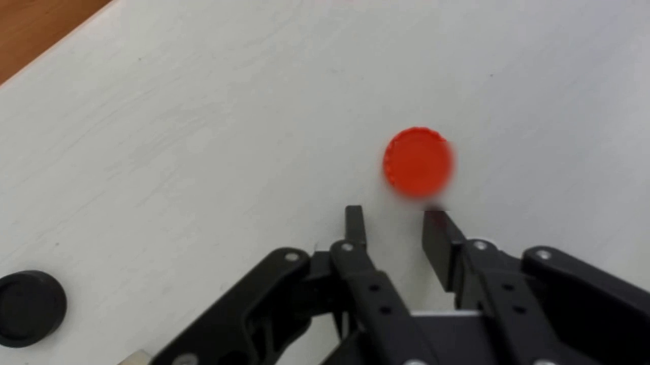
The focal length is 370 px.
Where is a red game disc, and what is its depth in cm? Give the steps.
Position in the image: (418, 161)
Edges: (409, 198), (427, 127)
Apparent size = √((427 − 409)² + (198 − 127)²) = 73 px
Actual size ≈ 3.3 cm
Depth = focal length × actual size / apparent size = 370 × 3.3 / 73 = 16.7 cm
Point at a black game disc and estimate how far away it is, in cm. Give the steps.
Position in the image: (31, 307)
Edges: (33, 270), (33, 343)
Apparent size = 343 − 270 = 73 px
Actual size ≈ 3.0 cm
Depth = focal length × actual size / apparent size = 370 × 3.0 / 73 = 15.2 cm
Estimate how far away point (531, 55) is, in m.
0.18
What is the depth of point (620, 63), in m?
0.18
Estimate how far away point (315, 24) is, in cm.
17.3
